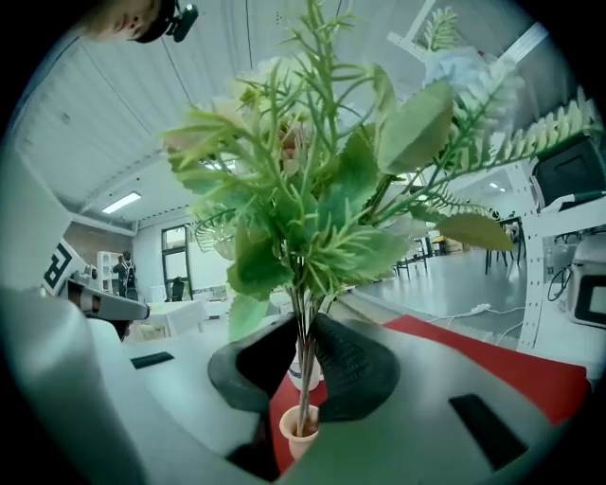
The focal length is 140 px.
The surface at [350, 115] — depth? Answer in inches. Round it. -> Approximately 63 inches.
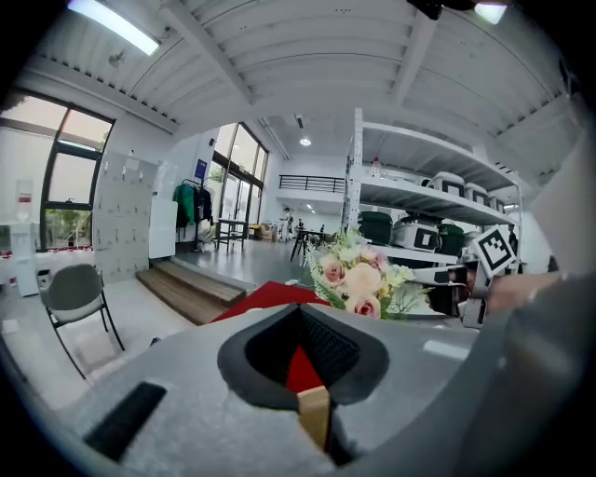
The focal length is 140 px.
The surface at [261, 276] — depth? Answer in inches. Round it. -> Approximately 85 inches.
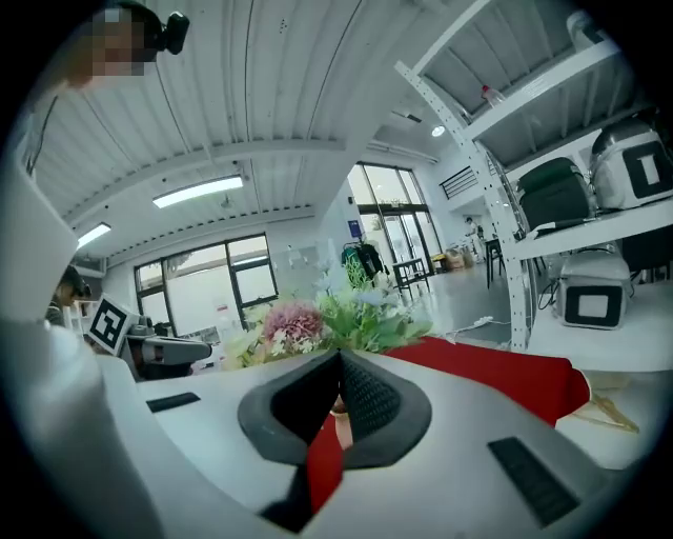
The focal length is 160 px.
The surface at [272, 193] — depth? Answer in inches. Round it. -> Approximately 105 inches.
